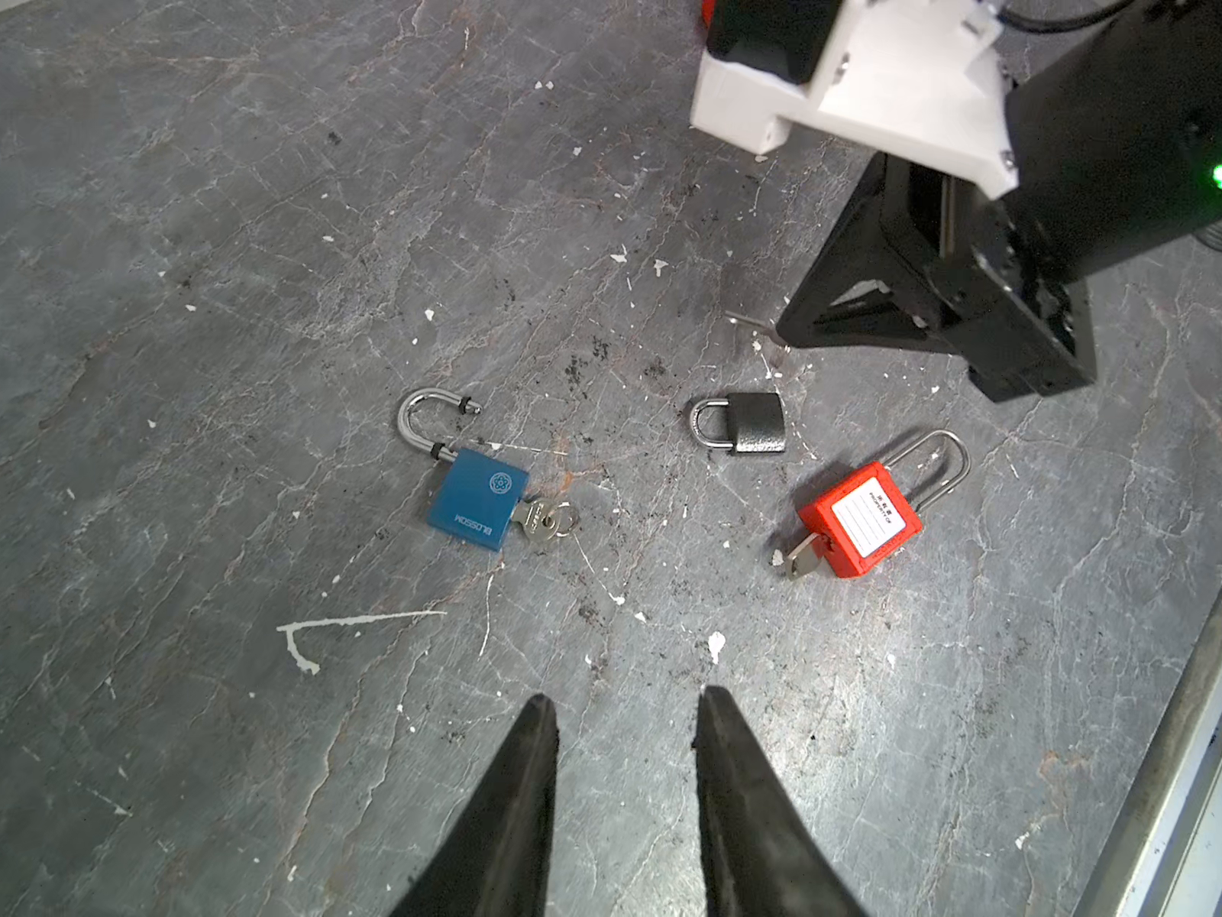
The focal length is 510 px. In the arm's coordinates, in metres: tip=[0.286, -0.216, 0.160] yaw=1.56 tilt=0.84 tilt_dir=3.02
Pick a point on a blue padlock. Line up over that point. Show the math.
Blue padlock: at (478, 504)
Where the gripper would land: (582, 679)
Gap right in the image ≈ -0.051 m
Gap up in the image ≈ 0.070 m
Image right, in the arm's axes = (cos(yaw), sin(yaw)) = (cos(1.56), sin(1.56)) = (0.011, 1.000)
Image up, in the arm's axes = (-sin(yaw), cos(yaw)) = (-1.000, 0.011)
Move = gap right * image right + gap up * image up = -0.051 * (0.011, 1.000) + 0.070 * (-1.000, 0.011) = (-0.071, -0.050) m
New position = tip + move = (0.286, -0.216) + (-0.071, -0.050) = (0.215, -0.266) m
Length of the move = sqrt((-0.071)^2 + (-0.050)^2) = 0.087 m
Already lined up (within 0.02 m)? 0.087 >= 0.02, so no
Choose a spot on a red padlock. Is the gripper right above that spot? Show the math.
Red padlock: at (860, 520)
Where the gripper would land: (582, 679)
Gap right in the image ≈ 0.134 m
Gap up in the image ≈ 0.067 m
Image right, in the arm's axes = (cos(yaw), sin(yaw)) = (cos(1.56), sin(1.56)) = (0.011, 1.000)
Image up, in the arm's axes = (-sin(yaw), cos(yaw)) = (-1.000, 0.011)
Move = gap right * image right + gap up * image up = 0.134 * (0.011, 1.000) + 0.067 * (-1.000, 0.011) = (-0.066, 0.135) m
New position = tip + move = (0.286, -0.216) + (-0.066, 0.135) = (0.220, -0.081) m
Length of the move = sqrt((-0.066)^2 + 0.135^2) = 0.150 m
Lined up (within 0.02 m)? 0.150 >= 0.02, so no
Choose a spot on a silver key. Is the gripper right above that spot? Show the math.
Silver key: at (549, 520)
Where the gripper would land: (582, 679)
Gap right in the image ≈ -0.019 m
Gap up in the image ≈ 0.066 m
Image right, in the arm's axes = (cos(yaw), sin(yaw)) = (cos(1.56), sin(1.56)) = (0.011, 1.000)
Image up, in the arm's axes = (-sin(yaw), cos(yaw)) = (-1.000, 0.011)
Move = gap right * image right + gap up * image up = -0.019 * (0.011, 1.000) + 0.066 * (-1.000, 0.011) = (-0.066, -0.018) m
New position = tip + move = (0.286, -0.216) + (-0.066, -0.018) = (0.220, -0.234) m
Length of the move = sqrt((-0.066)^2 + (-0.018)^2) = 0.068 m
Lined up (within 0.02 m)? 0.068 >= 0.02, so no
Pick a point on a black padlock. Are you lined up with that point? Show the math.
Black padlock: at (753, 409)
Where the gripper would land: (582, 679)
Gap right in the image ≈ 0.087 m
Gap up in the image ≈ 0.124 m
Image right, in the arm's axes = (cos(yaw), sin(yaw)) = (cos(1.56), sin(1.56)) = (0.011, 1.000)
Image up, in the arm's axes = (-sin(yaw), cos(yaw)) = (-1.000, 0.011)
Move = gap right * image right + gap up * image up = 0.087 * (0.011, 1.000) + 0.124 * (-1.000, 0.011) = (-0.123, 0.088) m
New position = tip + move = (0.286, -0.216) + (-0.123, 0.088) = (0.163, -0.128) m
Length of the move = sqrt((-0.123)^2 + 0.088^2) = 0.151 m
Lined up (within 0.02 m)? 0.151 >= 0.02, so no
